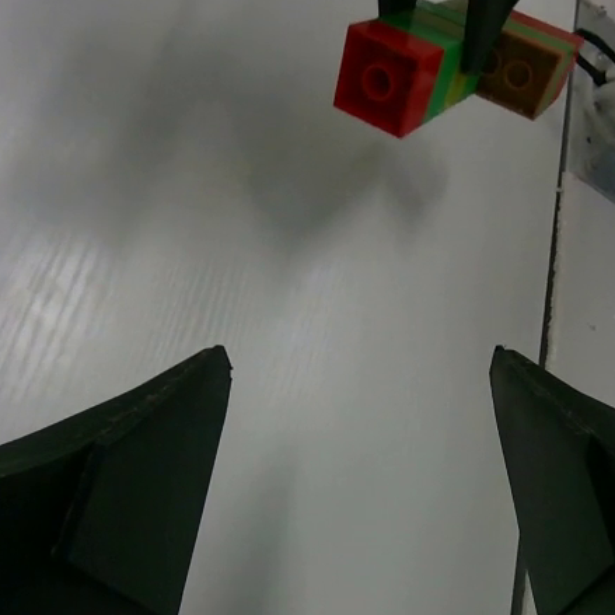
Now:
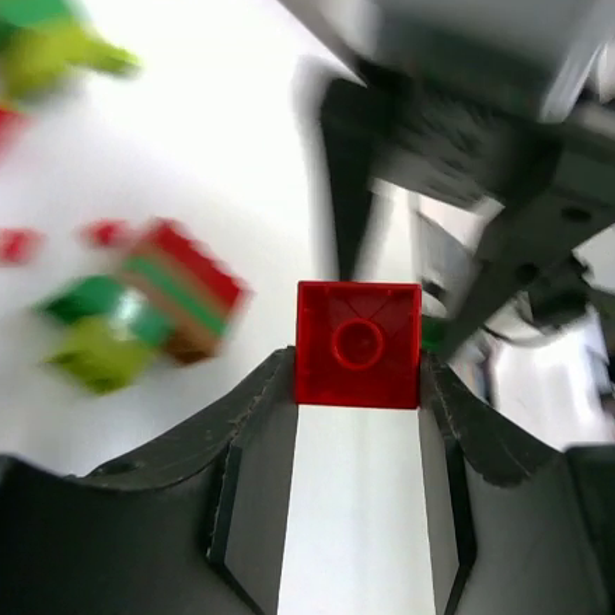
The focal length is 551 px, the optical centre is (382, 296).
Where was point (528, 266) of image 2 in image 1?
moved
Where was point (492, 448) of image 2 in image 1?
on the gripper
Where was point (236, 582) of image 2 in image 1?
on the gripper
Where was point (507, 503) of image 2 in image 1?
on the gripper
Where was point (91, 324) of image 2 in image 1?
out of view
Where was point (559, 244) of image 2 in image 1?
moved
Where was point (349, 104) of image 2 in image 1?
moved
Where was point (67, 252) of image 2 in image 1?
out of view
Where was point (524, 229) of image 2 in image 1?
moved
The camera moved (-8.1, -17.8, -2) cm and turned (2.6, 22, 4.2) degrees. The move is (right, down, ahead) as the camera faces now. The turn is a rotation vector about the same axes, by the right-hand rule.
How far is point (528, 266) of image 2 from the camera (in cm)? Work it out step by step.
Match in image 1: it moved, so can't triangulate
Depth by eye ≈ 16.7 cm
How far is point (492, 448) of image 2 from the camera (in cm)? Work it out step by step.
Match in image 1: it moves with the camera, so can't triangulate
Depth by eye ≈ 8.1 cm
